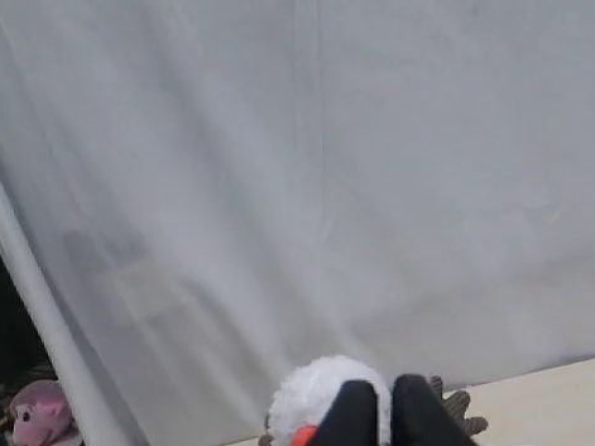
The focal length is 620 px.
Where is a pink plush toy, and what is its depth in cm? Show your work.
Position in the image: (41, 411)
Edge pixels: (24, 388), (51, 442)
Span in pixels = sqrt((51 - 24)^2 + (442 - 388)^2) = 60 px
Actual span: about 13.2 cm
Distance = focal length * actual span / span in pixels = 620 * 13.2 / 60 = 136.4 cm
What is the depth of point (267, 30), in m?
0.65
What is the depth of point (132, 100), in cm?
72.5
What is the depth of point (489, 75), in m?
0.61
